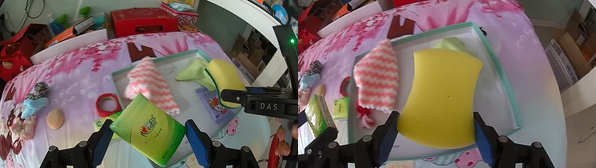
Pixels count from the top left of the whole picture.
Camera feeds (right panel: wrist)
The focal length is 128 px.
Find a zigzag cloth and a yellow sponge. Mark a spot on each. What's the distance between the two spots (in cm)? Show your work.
Zigzag cloth: pixel (377, 76), depth ≈ 22.0 cm
Yellow sponge: pixel (442, 97), depth ≈ 11.2 cm
Gap across the image ≈ 11.3 cm
Depth gap = 22.0 - 11.2 = 10.8 cm
Distance = √(gap across the image² + depth gap²) = √(11.3² + 10.8²) = 15.6 cm
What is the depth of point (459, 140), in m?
0.097
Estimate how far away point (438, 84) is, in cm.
11.7
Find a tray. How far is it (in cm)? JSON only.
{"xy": [500, 68], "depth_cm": 19.5}
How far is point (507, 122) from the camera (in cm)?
17.5
